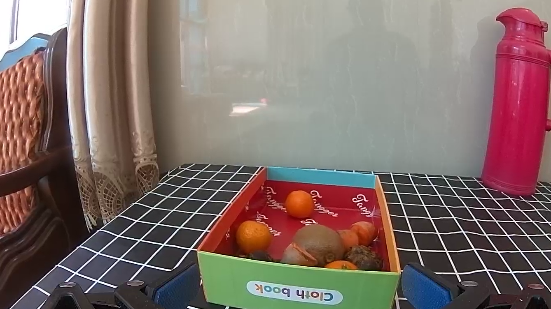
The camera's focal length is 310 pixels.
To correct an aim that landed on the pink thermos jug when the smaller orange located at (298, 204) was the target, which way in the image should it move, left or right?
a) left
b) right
a
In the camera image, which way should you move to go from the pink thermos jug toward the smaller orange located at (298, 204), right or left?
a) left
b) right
a
